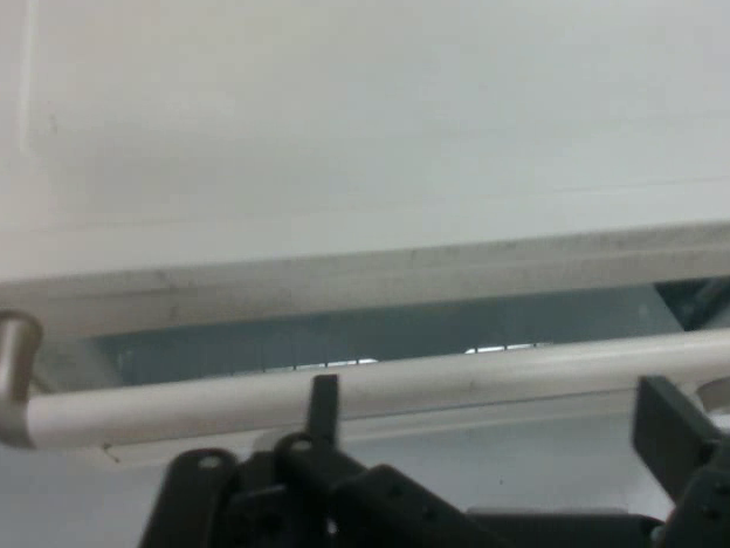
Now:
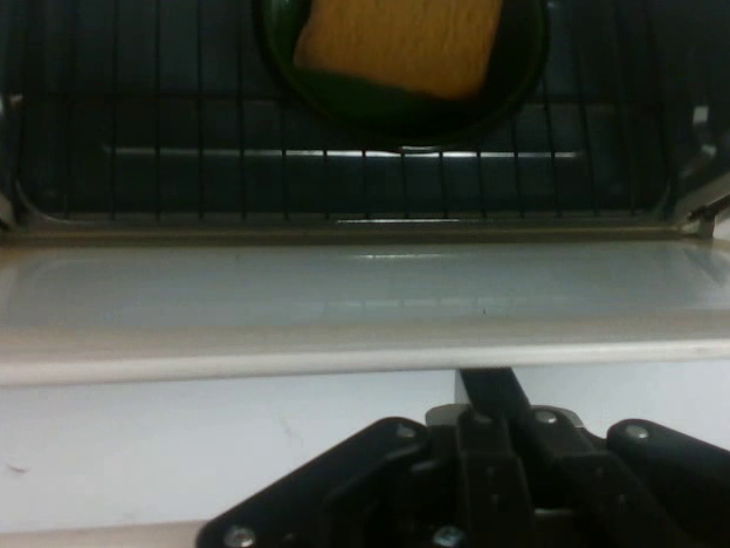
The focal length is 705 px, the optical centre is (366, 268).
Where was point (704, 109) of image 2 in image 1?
[646, 306]
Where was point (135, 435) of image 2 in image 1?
out of view
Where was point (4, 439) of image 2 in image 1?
out of view
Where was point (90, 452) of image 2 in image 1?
out of view
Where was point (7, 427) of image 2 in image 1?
out of view
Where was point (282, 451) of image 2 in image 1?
out of view
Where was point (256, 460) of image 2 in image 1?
out of view
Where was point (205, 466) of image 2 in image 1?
out of view
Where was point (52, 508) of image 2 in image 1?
out of view
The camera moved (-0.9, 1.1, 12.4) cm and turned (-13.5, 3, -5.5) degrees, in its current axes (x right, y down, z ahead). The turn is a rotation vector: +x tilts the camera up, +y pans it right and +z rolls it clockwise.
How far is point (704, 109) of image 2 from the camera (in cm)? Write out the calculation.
Same point in image 1: (646, 306)
Lens distortion: small
Without the rotation = (646, 306) rotated by (13.5, -3, 5.5) degrees = (610, 165)
Parallax in x = 610 - 704 = -94 px
Pixels from centre = 610 - 366 = 244 px
Depth = (focal length × move right - pixels from centre × move ahead) / parallax = (705 × (-0.9) - 244 × 12.4) / (-94) = (-634.5 - 3025.6) / (-94) = -3660.1 / (-94) = 38.9 cm
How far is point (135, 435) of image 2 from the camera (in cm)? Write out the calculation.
Same point in image 1: out of view, so can't triangulate
Estimated depth ≈ 40.8 cm
